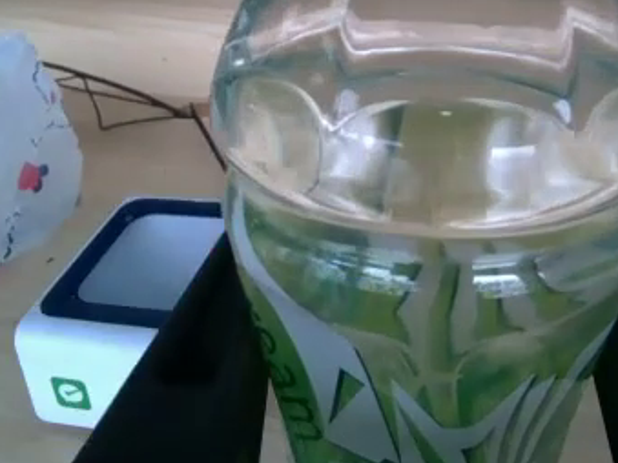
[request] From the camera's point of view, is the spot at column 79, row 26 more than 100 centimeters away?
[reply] no
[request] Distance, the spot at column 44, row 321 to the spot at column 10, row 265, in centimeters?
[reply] 21.5 centimeters
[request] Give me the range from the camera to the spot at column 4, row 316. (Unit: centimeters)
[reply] 42.1 centimeters
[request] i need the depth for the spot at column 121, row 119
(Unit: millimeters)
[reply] 707 millimeters
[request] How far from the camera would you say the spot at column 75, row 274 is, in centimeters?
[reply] 30.9 centimeters
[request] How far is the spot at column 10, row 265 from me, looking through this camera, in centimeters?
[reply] 47.5 centimeters
